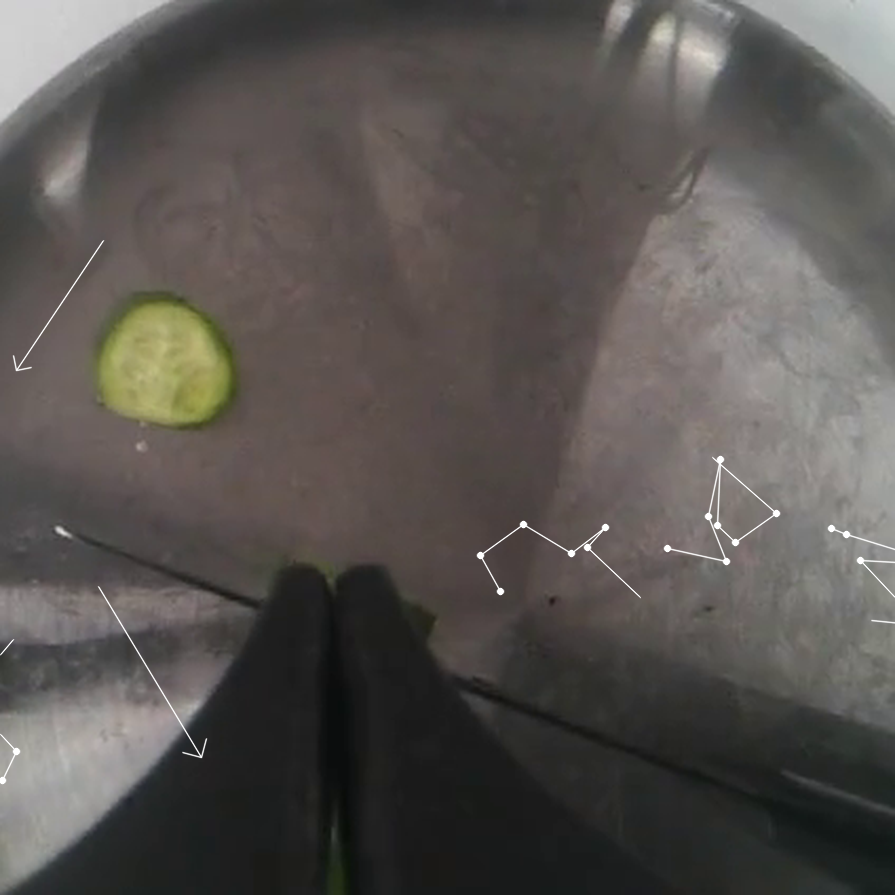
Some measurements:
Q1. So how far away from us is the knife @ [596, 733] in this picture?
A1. 21.1 cm

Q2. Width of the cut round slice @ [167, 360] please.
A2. 2.5 cm

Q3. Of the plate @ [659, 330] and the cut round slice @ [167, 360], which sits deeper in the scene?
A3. the plate

